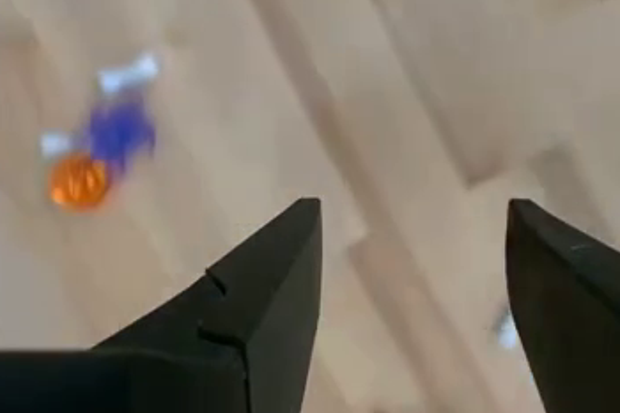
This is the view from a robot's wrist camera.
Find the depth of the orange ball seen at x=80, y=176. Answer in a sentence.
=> The depth of the orange ball seen at x=80, y=176 is 23.6 cm.
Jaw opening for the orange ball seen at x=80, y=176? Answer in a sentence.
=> Edge to edge, the orange ball seen at x=80, y=176 spans 2.5 cm.
